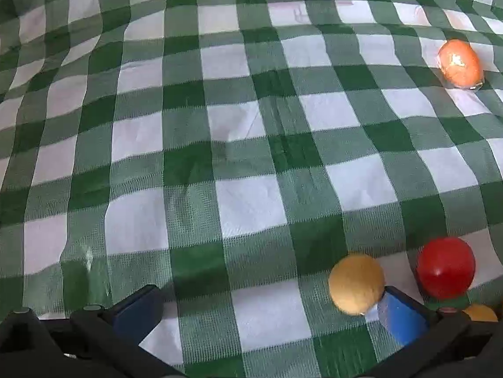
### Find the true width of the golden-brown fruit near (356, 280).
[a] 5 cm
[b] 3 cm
b

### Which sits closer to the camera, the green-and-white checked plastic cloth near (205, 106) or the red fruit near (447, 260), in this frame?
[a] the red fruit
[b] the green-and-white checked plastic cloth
a

